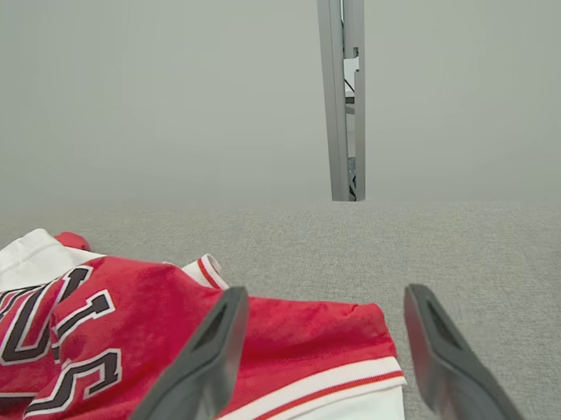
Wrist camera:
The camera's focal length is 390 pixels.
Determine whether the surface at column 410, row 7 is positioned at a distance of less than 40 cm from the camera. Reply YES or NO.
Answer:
NO.
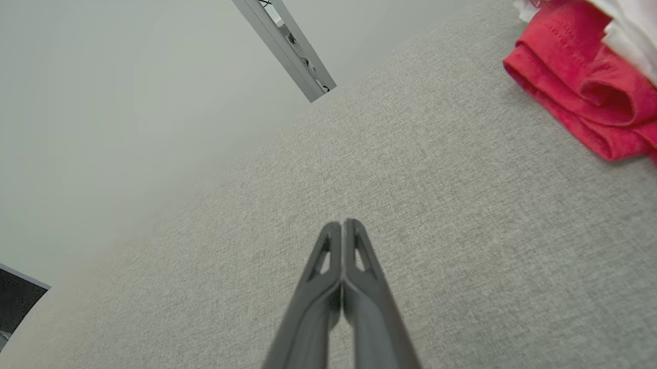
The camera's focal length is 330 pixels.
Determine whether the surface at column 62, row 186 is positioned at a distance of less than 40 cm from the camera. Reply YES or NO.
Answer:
NO.
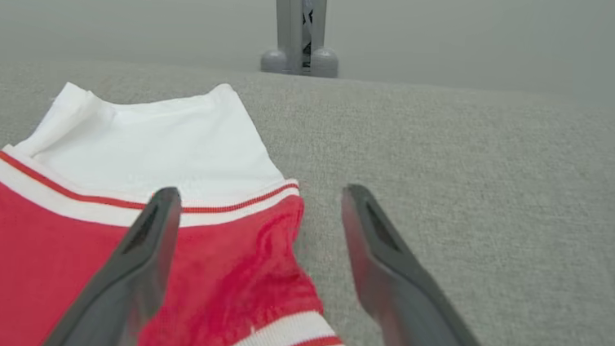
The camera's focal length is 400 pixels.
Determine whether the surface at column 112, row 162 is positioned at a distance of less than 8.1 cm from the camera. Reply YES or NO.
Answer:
NO.
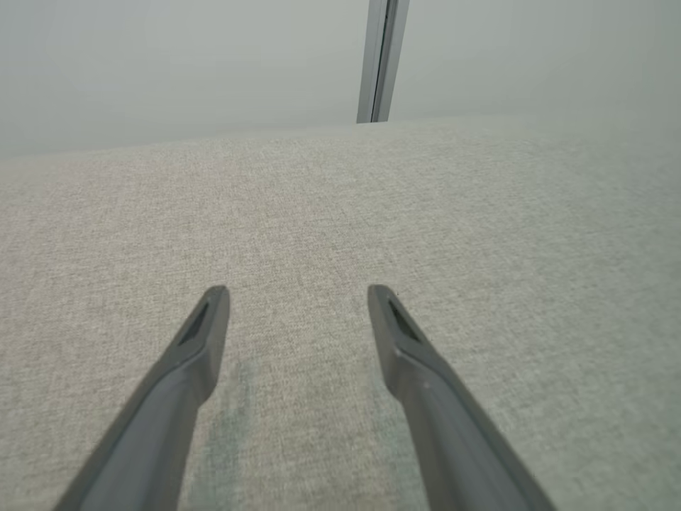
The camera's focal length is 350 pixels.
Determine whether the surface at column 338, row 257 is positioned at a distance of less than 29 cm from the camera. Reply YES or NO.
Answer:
YES.
